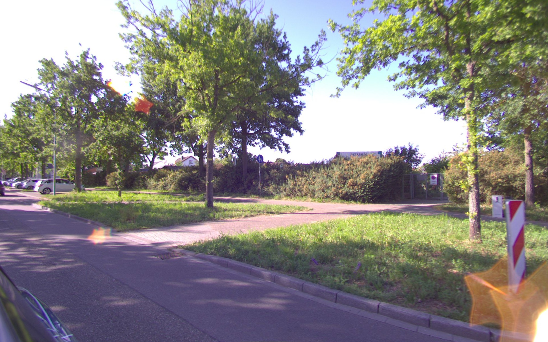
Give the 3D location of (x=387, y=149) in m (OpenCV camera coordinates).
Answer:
(8.29, -1.39, 20.05)

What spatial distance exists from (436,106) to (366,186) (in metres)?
5.12

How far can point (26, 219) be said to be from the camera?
1064cm

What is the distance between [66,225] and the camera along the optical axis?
9.54 m

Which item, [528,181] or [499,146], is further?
[499,146]

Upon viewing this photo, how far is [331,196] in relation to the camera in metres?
16.2

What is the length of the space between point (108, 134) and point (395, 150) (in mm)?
18704

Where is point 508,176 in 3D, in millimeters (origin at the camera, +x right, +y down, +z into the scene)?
(10865, 282, 12981)

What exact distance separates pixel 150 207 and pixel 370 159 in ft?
39.8

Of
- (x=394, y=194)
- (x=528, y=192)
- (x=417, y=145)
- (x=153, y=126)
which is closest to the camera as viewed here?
(x=528, y=192)

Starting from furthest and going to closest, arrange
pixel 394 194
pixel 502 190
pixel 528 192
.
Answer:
1. pixel 394 194
2. pixel 502 190
3. pixel 528 192

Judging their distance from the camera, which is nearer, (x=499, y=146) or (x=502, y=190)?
(x=502, y=190)

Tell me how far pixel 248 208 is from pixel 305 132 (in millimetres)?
11877

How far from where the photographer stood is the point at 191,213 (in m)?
11.4

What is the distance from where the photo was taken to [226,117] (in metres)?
12.0

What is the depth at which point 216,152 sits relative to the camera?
89.5 ft

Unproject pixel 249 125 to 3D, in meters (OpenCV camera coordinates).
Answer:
(-1.57, -3.38, 22.18)

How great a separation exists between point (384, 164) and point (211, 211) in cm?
1041

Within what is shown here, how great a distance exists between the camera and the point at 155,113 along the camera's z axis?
77.7 ft

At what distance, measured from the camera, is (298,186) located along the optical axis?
1827 cm

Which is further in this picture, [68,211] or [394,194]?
[394,194]

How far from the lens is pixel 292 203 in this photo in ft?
52.4

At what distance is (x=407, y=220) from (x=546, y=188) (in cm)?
884
